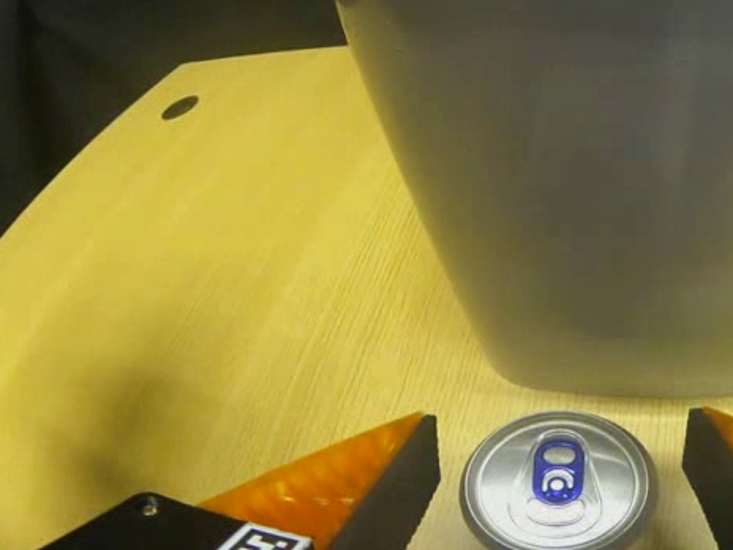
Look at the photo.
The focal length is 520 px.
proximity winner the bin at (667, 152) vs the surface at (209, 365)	The bin at (667, 152).
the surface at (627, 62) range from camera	78 mm.
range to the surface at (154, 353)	339 mm.
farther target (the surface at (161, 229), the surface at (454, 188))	The surface at (161, 229).
